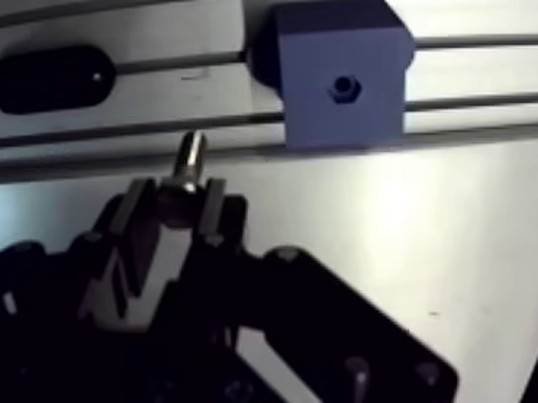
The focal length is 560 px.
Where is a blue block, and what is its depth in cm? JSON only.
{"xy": [344, 36], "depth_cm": 31.3}
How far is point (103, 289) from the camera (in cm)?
12.3
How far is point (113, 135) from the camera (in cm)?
42.0
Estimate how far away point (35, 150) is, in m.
0.42
